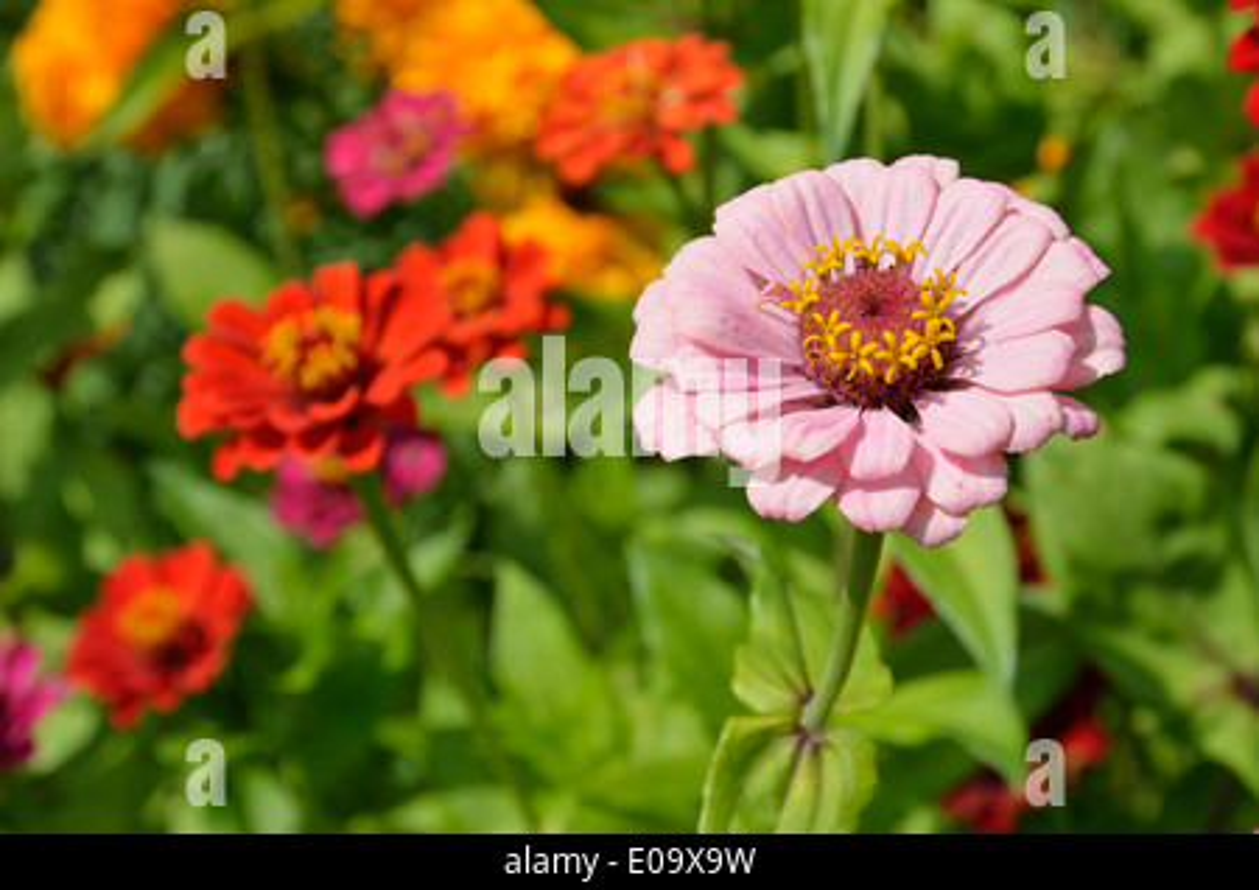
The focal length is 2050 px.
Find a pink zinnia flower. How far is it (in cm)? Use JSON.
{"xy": [877, 342], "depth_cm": 28.4}
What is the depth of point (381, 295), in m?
0.357
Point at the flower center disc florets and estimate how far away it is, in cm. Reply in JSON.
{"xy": [871, 323], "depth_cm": 28.7}
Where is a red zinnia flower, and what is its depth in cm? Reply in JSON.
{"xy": [311, 368], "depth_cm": 34.1}
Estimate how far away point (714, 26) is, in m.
0.460
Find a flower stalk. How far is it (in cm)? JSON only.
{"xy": [437, 639], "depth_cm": 35.6}
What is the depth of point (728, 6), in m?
0.464
